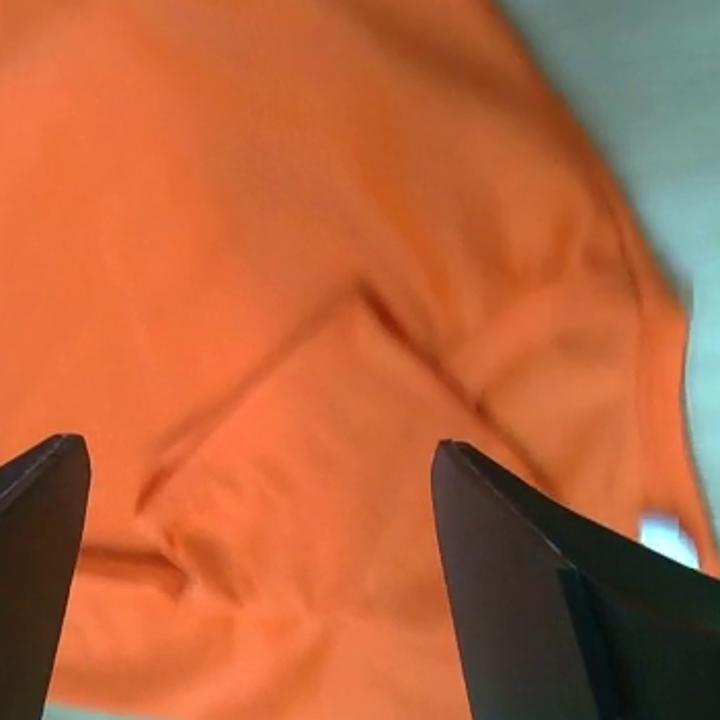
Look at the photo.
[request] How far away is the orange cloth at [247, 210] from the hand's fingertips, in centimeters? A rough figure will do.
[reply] 13
